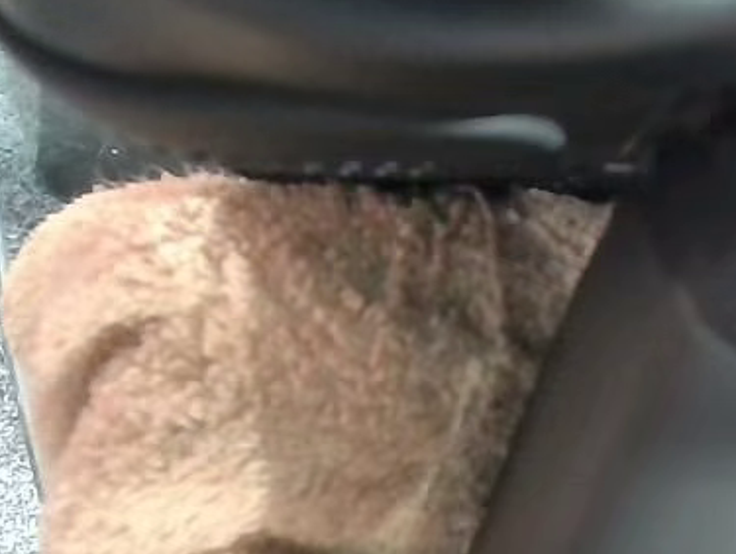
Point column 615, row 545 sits 6.8 centimeters from the camera.
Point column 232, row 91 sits 7.1 centimeters from the camera.
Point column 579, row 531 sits 7.0 centimeters from the camera.
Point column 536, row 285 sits 8.2 centimeters from the camera.
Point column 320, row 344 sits 9.0 centimeters from the camera.
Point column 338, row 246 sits 8.6 centimeters from the camera.
